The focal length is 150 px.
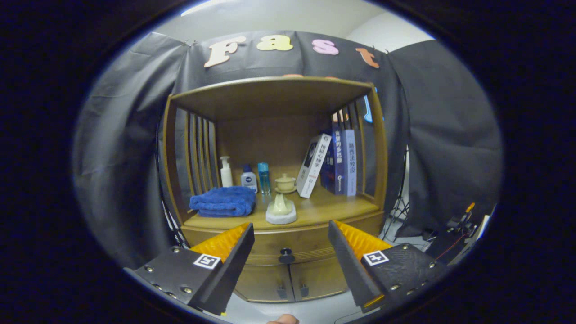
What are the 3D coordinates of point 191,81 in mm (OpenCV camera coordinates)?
(-599, -600, 571)

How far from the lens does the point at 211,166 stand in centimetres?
55.8

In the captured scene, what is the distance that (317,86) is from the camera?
326 millimetres

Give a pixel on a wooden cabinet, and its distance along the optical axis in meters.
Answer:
(274, 99), 0.407 meters

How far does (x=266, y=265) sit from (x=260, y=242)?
0.320 ft

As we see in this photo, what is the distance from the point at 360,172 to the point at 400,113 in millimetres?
804

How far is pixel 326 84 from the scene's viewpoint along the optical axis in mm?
311

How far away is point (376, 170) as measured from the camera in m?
0.346

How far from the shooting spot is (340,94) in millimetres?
376

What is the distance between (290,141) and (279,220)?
0.427 m

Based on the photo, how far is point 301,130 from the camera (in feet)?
2.112

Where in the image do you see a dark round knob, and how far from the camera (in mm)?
[286,256], 286 mm

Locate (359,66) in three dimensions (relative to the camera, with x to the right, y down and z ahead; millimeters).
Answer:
(469, -806, 696)

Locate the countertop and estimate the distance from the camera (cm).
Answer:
[329,207], 39.8 cm

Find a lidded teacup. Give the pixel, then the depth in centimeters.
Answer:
(285,183), 54.2 centimeters

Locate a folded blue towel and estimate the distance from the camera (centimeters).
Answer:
(223, 200), 34.8 centimeters

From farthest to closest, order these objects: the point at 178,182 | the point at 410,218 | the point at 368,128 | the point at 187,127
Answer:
the point at 410,218 > the point at 368,128 > the point at 187,127 > the point at 178,182

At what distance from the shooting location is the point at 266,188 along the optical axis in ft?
1.875

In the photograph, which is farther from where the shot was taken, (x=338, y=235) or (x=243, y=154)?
(x=243, y=154)

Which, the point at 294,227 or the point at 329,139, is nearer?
the point at 294,227

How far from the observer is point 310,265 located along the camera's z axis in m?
0.319

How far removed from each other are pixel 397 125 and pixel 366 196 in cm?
73.9
